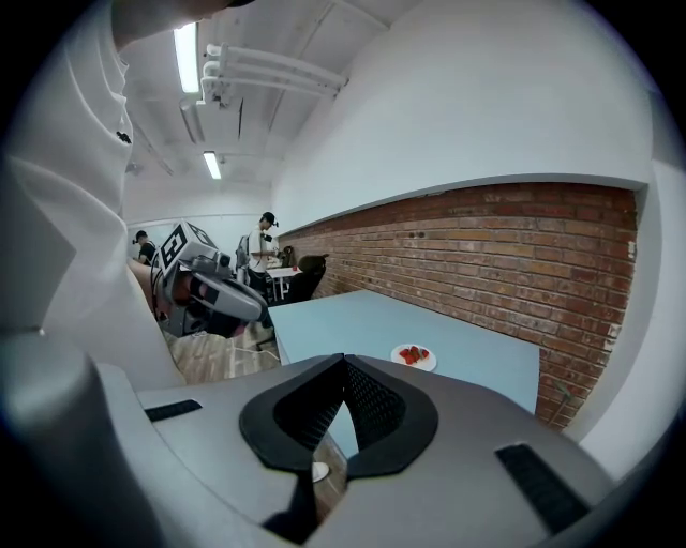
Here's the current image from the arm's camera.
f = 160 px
<question>Is point (460, 323) further back in the scene than point (281, 165)? (yes/no)</question>
<answer>no</answer>
<question>Which would the camera see as farther away: point (217, 348) or point (480, 218)?</question>
<answer>point (217, 348)</answer>
<question>distance camera point (262, 332)</question>
<answer>1.85 metres</answer>
<question>Farther one, point (233, 239) or point (480, 185)?</question>
<answer>point (233, 239)</answer>
<question>Distance from point (480, 218) to point (217, 348)?</question>
<answer>2.49 metres</answer>
<question>how far apart point (281, 165) and point (233, 239)</question>
<answer>2.10 metres</answer>
